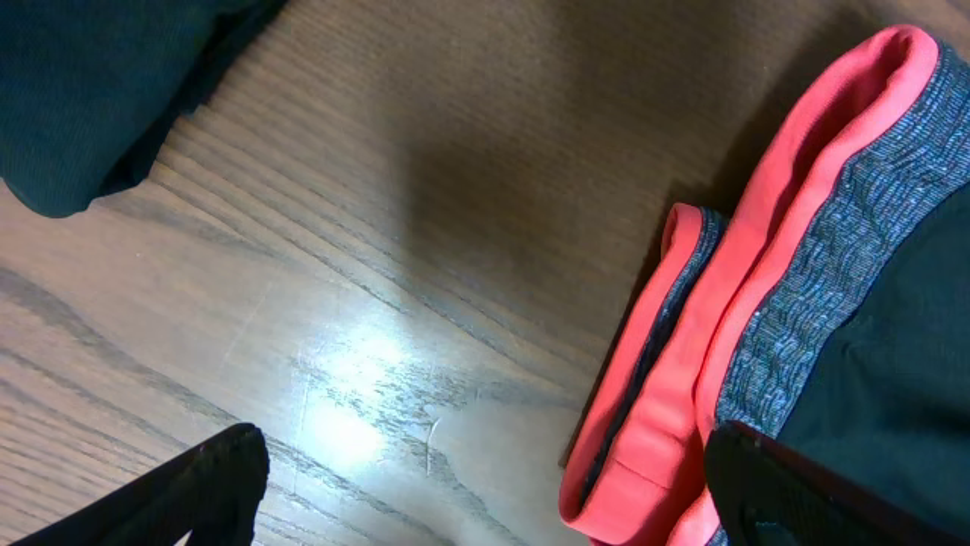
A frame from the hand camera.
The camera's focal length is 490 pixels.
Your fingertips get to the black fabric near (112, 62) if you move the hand 11 centimeters left, 6 centimeters up and 8 centimeters forward.
